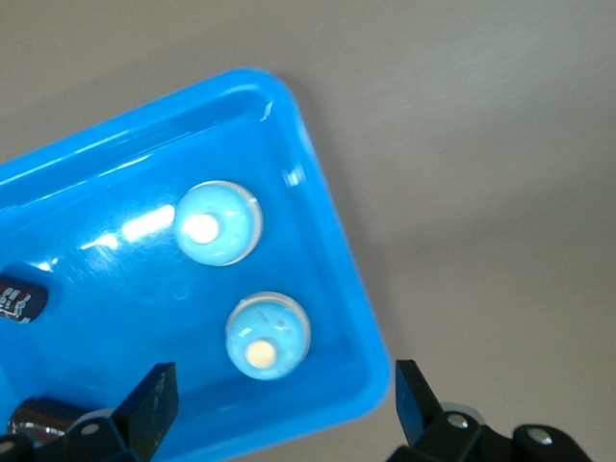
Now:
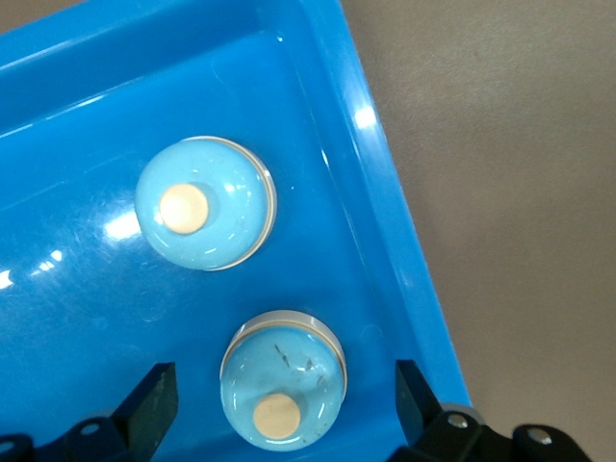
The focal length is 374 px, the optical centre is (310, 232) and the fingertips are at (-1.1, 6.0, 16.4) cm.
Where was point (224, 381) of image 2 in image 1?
[228, 336]
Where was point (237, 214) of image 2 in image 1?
[235, 230]
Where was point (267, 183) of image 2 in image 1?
[254, 207]
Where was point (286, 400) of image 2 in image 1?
[266, 345]
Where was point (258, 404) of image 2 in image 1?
[250, 347]
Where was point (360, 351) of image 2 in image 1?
[318, 314]
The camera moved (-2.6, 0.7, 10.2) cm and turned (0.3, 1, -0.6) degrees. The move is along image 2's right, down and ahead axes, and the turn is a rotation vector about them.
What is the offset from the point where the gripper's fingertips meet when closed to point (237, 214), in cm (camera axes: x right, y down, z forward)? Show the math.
Match in image 1: (235, 230)
Lens distortion: small
With the camera's turn undone = (235, 230) rotated by (-0.3, -1, 0.6) degrees = (228, 231)
Disparity in y = 231 - 214 = 17 px
Pixels from centre = 231 - 232 = -1 px
Depth = (focal length × move down - pixels from centre × move ahead) / disparity = (374 × 0.7 - (-1) × 10.2) / 17 = (261.8 - (-10.2)) / 17 = 272 / 17 = 16.0 cm
Right of the camera = (x - centre x) × depth / focal length = (237 - 310) × 16.0 / 374 = -3.1 cm
Down from the camera = (y - centre y) × depth / focal length = (214 - 232) × 16.0 / 374 = -0.8 cm
Offset = (right, down, depth) - fingertips = (-3.1, -0.8, 16.0) - (-1.1, 6.0, 16.4) = (-2.0, -6.8, -0.4) cm
Between the fingers? no
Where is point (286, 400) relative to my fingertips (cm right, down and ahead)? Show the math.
Match in image 1: (266, 345)
Lens distortion: small
With the camera's turn undone = (266, 345) rotated by (-0.3, -1, 0.6) degrees = (258, 347)
Disparity in y = 347 - 400 = -53 px
Pixels from centre = 347 - 232 = 115 px
Depth = (focal length × move down - pixels from centre × move ahead) / disparity = (374 × 0.7 - 115 × 10.2) / (-53) = (261.8 - 1173) / (-53) = -911.2 / (-53) = 17.2 cm
Right of the camera = (x - centre x) × depth / focal length = (286 - 310) × 17.2 / 374 = -1.1 cm
Down from the camera = (y - centre y) × depth / focal length = (400 - 232) × 17.2 / 374 = 7.7 cm
Offset = (right, down, depth) - fingertips = (-1.1, 7.7, 17.2) - (-1.1, 6.0, 16.4) = (0.0, 1.7, 0.8) cm
Between the fingers? no
